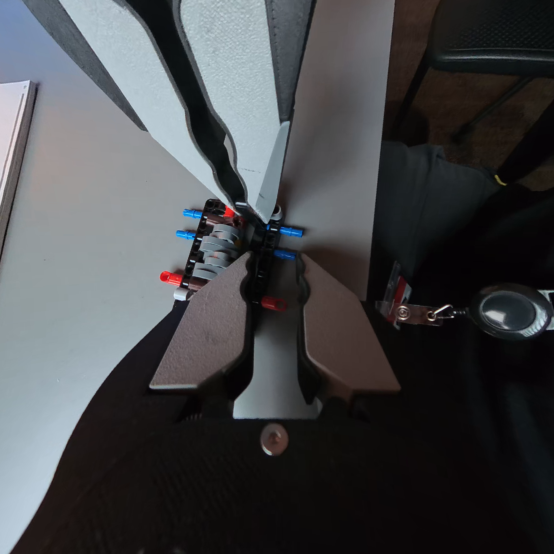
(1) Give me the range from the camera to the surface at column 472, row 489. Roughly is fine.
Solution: about 5 centimetres
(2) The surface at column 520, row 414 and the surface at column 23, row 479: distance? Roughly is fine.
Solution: about 31 centimetres
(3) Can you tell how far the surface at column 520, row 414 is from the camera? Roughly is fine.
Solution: about 12 centimetres
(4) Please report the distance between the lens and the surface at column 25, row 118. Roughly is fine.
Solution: about 20 centimetres
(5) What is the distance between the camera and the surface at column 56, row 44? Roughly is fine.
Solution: about 21 centimetres
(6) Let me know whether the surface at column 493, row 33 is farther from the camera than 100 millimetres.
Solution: yep
